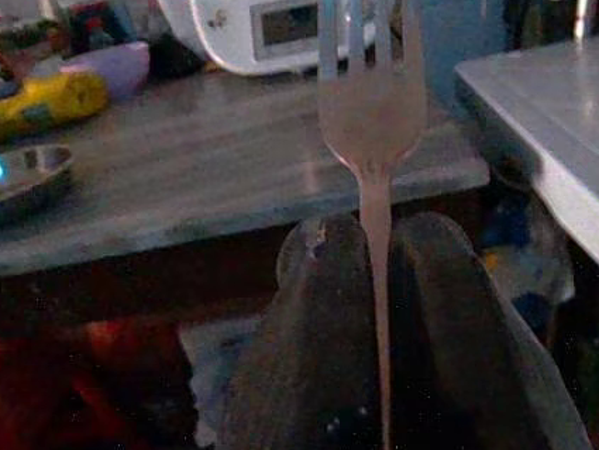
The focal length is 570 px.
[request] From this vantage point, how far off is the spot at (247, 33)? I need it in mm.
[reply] about 759 mm
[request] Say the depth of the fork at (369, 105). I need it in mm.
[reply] about 117 mm
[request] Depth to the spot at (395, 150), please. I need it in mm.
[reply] about 113 mm
